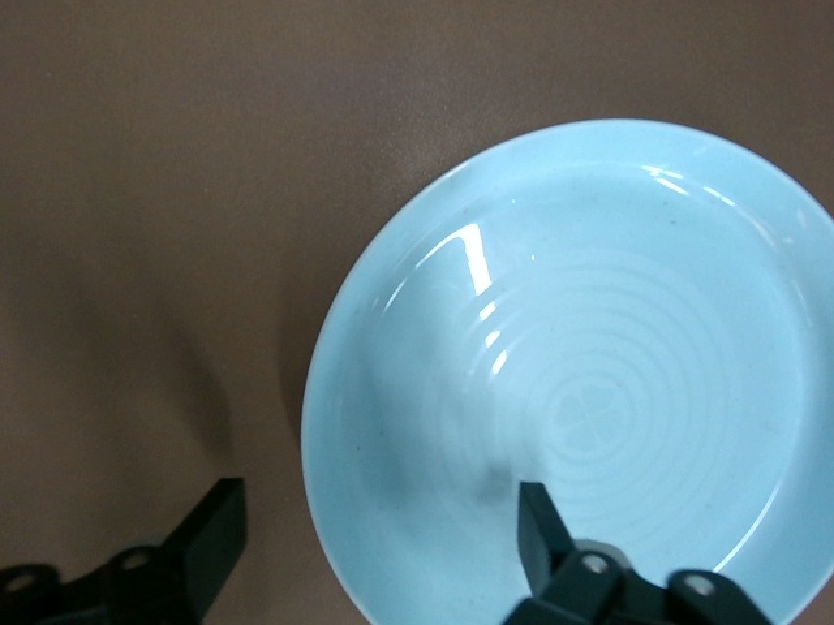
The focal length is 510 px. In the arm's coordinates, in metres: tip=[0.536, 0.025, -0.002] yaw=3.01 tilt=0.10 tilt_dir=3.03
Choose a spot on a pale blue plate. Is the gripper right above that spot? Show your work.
Pale blue plate: at (592, 318)
Going straight down, the gripper lands at: (387, 497)
Offset right in the image ≈ 0.068 m
Offset up in the image ≈ 0.056 m
Image right, in the arm's axes = (cos(yaw), sin(yaw)) = (cos(3.01), sin(3.01)) = (-0.991, 0.131)
Image up, in the arm's axes = (-sin(yaw), cos(yaw)) = (-0.131, -0.991)
Move = offset right × image right + offset up × image up = 0.068 × (-0.991, 0.131) + 0.056 × (-0.131, -0.991) = (-0.075, -0.047) m
Target = tip + move = (0.536, 0.025) + (-0.075, -0.047) = (0.461, -0.022) m
Distance to move = √((-0.075)² + (-0.047)²) = 0.089 m
Lined up (within 0.02 m)? 0.089 ≥ 0.02, so no
